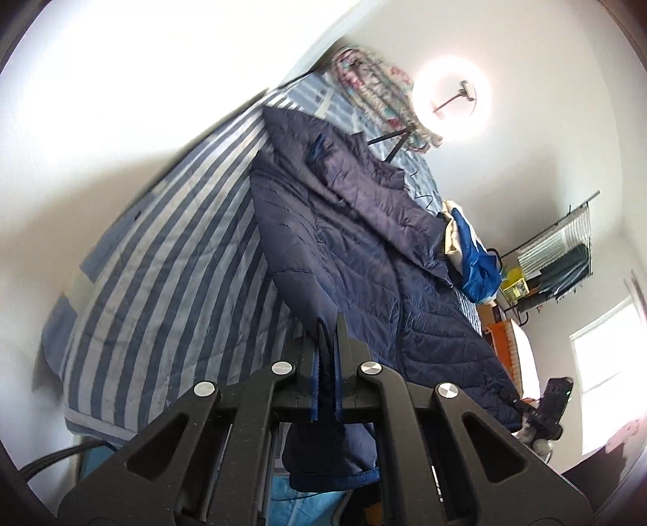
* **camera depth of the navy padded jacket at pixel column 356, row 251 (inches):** 15.5
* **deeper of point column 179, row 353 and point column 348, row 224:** point column 348, row 224
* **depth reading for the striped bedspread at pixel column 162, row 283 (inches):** 8.0
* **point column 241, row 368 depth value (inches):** 8.4
